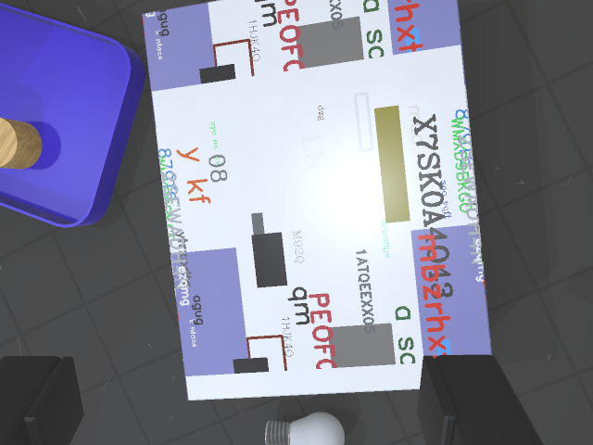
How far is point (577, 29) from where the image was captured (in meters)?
0.338

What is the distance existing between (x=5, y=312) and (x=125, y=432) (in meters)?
0.130

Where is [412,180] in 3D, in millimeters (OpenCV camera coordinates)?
(62, -22, 288)

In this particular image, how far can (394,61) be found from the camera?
0.286 meters

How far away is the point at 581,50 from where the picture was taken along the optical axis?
1.109 feet

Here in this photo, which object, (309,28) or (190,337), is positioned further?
(190,337)

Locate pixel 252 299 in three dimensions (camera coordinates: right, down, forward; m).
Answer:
(-0.025, 0.044, 0.305)

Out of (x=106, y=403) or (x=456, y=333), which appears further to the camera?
(x=106, y=403)

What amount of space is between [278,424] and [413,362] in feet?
0.402

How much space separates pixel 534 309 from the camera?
35.1 centimetres

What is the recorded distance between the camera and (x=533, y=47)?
343 mm

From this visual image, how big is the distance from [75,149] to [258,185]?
0.558ft

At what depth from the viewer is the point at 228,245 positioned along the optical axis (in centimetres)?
30.6

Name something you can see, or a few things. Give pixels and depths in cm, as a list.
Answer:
- box [317, 193]: 29.6 cm
- tray [66, 115]: 39.3 cm
- cylinder [18, 144]: 37.3 cm
- bulb [306, 431]: 35.3 cm

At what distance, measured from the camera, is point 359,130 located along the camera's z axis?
0.291 meters

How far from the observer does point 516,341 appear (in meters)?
0.354

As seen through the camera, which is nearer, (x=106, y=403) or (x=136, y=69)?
(x=136, y=69)

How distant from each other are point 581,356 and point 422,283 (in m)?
0.140
